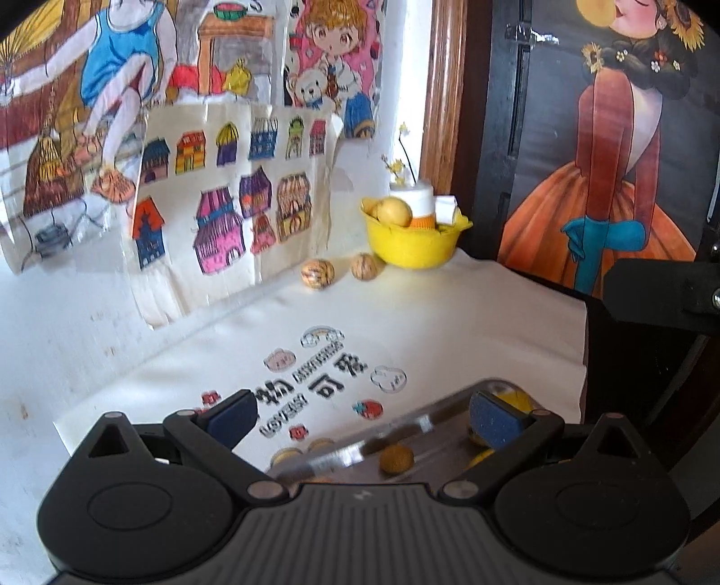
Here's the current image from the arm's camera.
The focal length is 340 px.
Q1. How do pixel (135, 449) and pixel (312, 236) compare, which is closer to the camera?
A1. Pixel (135, 449).

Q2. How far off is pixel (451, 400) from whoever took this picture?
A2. 0.341m.

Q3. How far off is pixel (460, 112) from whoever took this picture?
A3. 0.581m.

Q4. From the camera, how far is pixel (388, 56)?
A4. 0.533m.

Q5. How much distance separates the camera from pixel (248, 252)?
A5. 0.450m.

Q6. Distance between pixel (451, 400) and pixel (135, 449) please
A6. 0.322m.

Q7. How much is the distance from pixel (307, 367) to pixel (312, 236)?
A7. 0.264m.

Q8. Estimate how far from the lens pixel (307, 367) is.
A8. 0.392m.

